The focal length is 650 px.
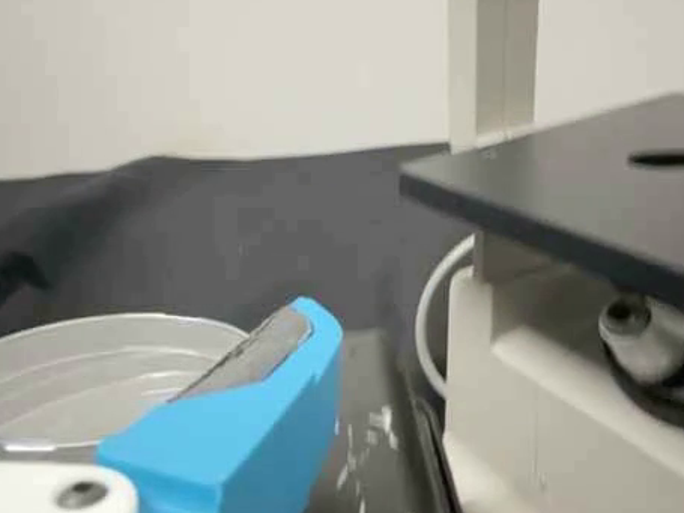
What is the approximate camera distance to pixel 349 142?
0.864m

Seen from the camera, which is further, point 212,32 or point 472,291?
point 212,32

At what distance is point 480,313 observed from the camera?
29.1 cm

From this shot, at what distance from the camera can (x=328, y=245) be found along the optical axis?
0.581 meters

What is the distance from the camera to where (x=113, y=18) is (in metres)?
0.802

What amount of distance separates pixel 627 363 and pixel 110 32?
0.773 meters

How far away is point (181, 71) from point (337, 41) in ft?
0.666

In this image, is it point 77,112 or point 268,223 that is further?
point 77,112

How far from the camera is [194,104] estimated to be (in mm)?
849

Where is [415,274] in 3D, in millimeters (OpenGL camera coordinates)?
(58, -14, -523)

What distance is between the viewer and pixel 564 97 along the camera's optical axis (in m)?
0.784

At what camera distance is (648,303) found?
8.08 inches

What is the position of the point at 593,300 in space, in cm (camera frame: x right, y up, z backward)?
(11.0, -1.9, -29.4)

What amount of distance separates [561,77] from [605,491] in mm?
628

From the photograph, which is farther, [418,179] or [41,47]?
[41,47]

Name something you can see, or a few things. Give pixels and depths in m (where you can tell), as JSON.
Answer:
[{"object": "petri dish", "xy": [66, 382]}, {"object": "black stage", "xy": [621, 197], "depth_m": 0.208}]

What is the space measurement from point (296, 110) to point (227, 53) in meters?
0.110

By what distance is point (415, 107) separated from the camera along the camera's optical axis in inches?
32.90
